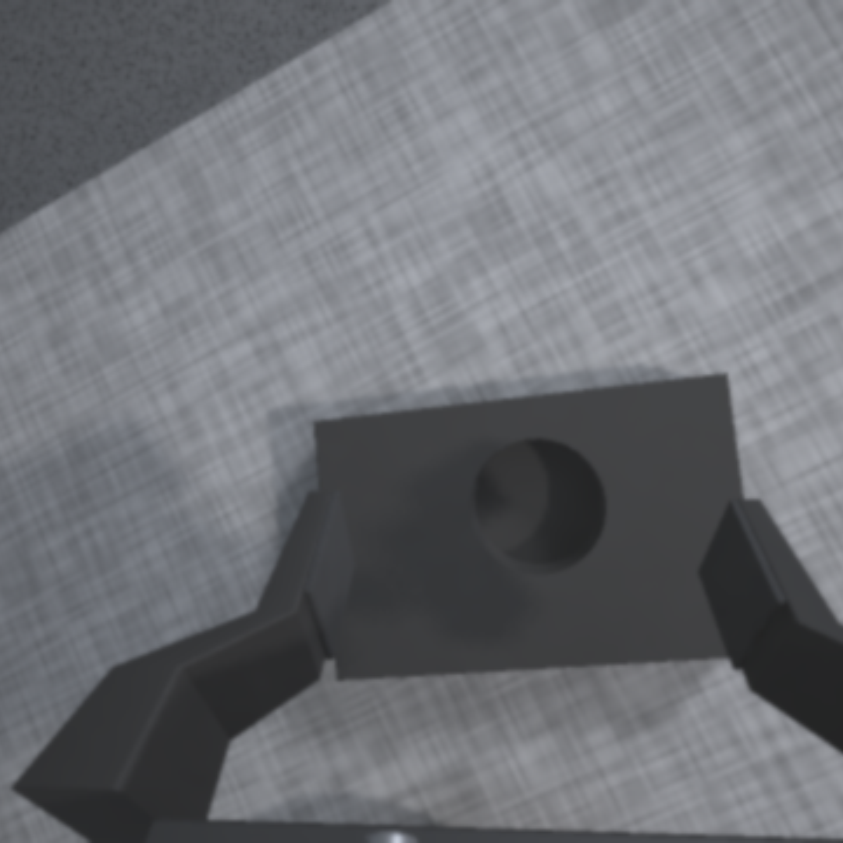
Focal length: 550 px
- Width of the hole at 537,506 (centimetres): 3.3 centimeters
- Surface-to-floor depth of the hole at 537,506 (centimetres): 1.2 centimeters
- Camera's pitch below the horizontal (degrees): 78°
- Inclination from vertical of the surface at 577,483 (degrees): 90°
